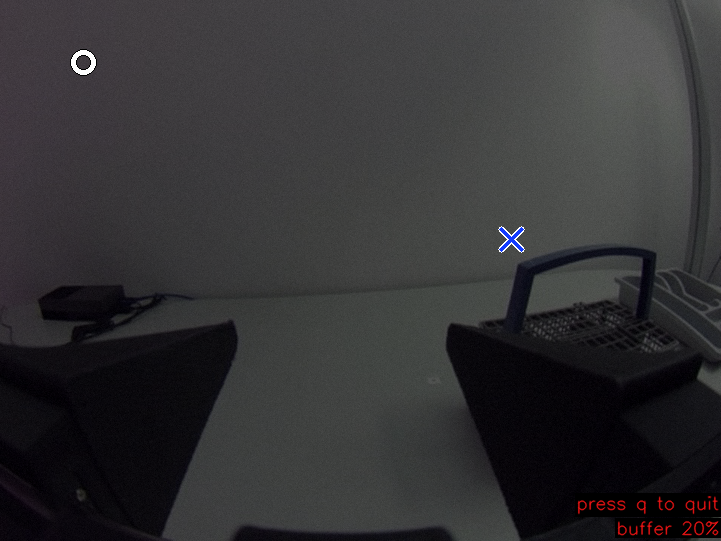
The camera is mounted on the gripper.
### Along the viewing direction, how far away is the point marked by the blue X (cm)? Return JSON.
{"value_cm": 83.9}

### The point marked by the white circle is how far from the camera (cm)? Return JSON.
{"value_cm": 54.6}

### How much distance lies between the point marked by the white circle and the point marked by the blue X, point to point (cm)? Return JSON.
{"value_cm": 126.1}

